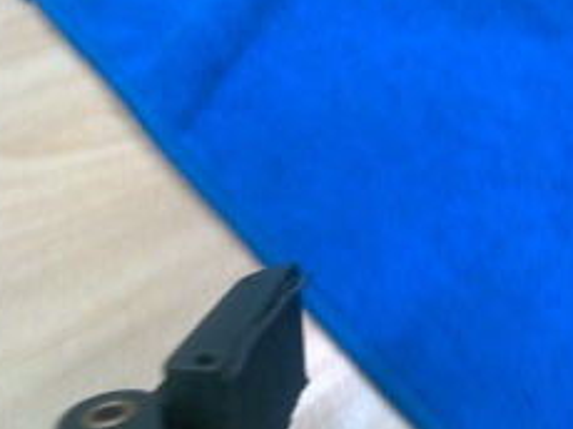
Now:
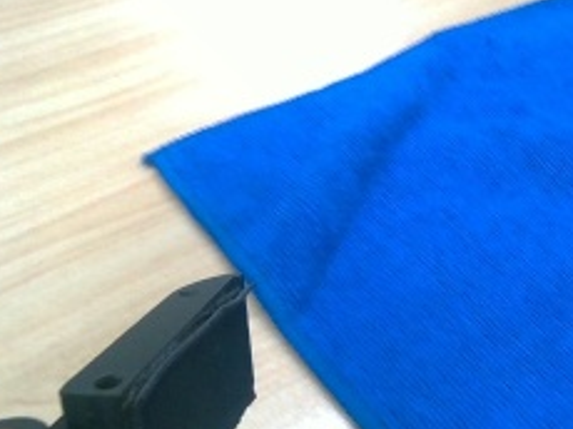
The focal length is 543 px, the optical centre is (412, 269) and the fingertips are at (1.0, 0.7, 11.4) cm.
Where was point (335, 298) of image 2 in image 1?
[221, 121]
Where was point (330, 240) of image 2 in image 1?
[219, 67]
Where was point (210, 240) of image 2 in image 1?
[93, 69]
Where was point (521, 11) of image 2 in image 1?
out of view
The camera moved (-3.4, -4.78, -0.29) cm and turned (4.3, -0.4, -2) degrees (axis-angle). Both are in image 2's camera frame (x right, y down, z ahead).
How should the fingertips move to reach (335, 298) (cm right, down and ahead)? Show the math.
Match in image 1: (221, 121)
Lens distortion: small
With the camera's turn undone = (221, 121) rotated by (-4.3, 0.4, 2) degrees = (233, 158)
Disparity in y = 158 - 298 = -140 px
Pixels from centre = 158 - 269 = -111 px
Depth = (focal length × move down - pixels from centre × move ahead) / disparity = (543 × (-4.78) - (-111) × (-0.29)) / (-140) = (-2595.54 - 32.19) / (-140) = -2627.73 / (-140) = 18.8 cm
Right of the camera = (x - centre x) × depth / focal length = (335 - 412) × 18.8 / 543 = -2.7 cm
Down from the camera = (y - centre y) × depth / focal length = (298 - 269) × 18.8 / 543 = 1.0 cm
From the fingertips = (right, down, depth) - fingertips = (-2.7, 1.0, 18.8) - (1.0, 0.7, 11.4) = (-3.7, 0.3, 7.4) cm
Would closing now pinch that exact spot? no
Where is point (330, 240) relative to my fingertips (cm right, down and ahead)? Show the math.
Match in image 1: (219, 67)
Lens distortion: small
With the camera's turn undone = (219, 67) rotated by (-4.3, 0.4, 2) degrees = (234, 106)
Disparity in y = 106 - 240 = -134 px
Pixels from centre = 106 - 269 = -163 px
Depth = (focal length × move down - pixels from centre × move ahead) / disparity = (543 × (-4.78) - (-163) × (-0.29)) / (-134) = (-2595.54 - 47.27) / (-134) = -2642.81 / (-134) = 19.7 cm
Right of the camera = (x - centre x) × depth / focal length = (330 - 412) × 19.7 / 543 = -3.0 cm
Down from the camera = (y - centre y) × depth / focal length = (240 - 269) × 19.7 / 543 = -1.1 cm
From the fingertips = (right, down, depth) - fingertips = (-3.0, -1.1, 19.7) - (1.0, 0.7, 11.4) = (-4.0, -1.8, 8.3) cm
Would closing now pinch that exact spot? no
